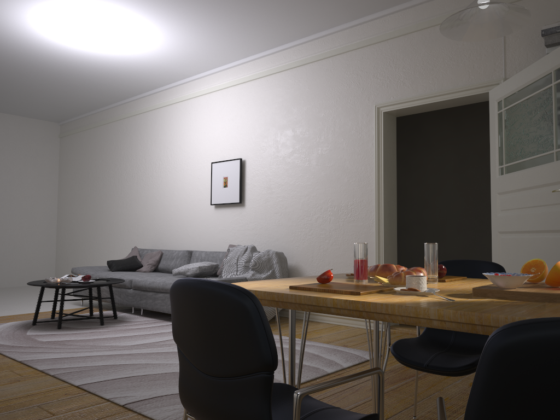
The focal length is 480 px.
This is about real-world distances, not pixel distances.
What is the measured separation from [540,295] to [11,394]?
2.87 metres

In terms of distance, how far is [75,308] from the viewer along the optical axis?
618cm

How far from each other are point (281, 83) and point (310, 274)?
231 centimetres

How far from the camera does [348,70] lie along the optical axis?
5.19m

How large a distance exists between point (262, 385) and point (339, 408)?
0.48m

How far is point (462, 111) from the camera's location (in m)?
7.82

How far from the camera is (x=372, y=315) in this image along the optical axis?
1198 millimetres

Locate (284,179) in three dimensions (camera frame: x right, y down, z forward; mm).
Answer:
(-180, -364, 5716)

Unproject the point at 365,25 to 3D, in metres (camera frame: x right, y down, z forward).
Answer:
(0.69, -1.94, 5.07)

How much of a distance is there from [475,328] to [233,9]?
4.58m

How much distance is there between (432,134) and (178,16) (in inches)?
187

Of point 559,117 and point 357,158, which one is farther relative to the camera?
point 357,158

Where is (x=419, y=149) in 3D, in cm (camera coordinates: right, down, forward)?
(206, -105, 829)

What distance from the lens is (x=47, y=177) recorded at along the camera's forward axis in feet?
31.3

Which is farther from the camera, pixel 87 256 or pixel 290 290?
pixel 87 256

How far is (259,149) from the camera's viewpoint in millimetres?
6010

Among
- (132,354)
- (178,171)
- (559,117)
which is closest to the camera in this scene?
(559,117)

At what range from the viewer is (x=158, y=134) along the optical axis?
7.46 m

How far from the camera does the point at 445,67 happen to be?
14.7ft

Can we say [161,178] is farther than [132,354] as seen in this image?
Yes

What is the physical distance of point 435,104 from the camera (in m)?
4.58

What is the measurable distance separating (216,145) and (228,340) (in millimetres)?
5701

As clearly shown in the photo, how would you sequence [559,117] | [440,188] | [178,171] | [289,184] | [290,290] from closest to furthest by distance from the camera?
[290,290] → [559,117] → [289,184] → [178,171] → [440,188]
